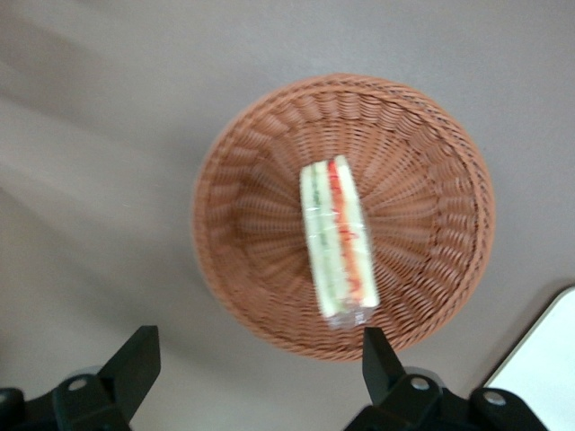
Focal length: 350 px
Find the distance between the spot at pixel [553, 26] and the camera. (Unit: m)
0.324 m

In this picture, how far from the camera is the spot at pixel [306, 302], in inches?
16.2 in

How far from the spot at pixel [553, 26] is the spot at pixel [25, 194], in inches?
23.4 in

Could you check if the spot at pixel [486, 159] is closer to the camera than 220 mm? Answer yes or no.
no

